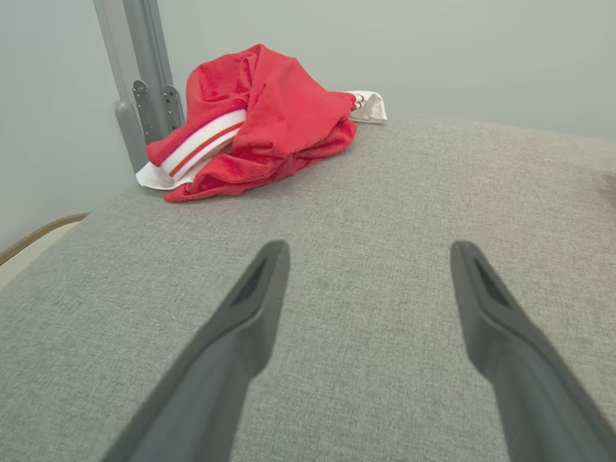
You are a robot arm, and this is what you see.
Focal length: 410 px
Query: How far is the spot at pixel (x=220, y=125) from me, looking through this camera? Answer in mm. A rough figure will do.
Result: ~327 millimeters.
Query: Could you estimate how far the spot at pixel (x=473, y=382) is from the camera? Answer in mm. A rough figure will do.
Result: ~197 millimeters.
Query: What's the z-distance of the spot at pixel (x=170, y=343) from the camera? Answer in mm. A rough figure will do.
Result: ~229 millimeters.
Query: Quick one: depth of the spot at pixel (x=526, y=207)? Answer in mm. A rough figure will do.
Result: ~299 millimeters.
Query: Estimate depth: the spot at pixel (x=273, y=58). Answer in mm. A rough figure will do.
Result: ~382 millimeters.
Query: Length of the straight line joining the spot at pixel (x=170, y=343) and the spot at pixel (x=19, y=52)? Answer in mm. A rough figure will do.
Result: ~589 millimeters.
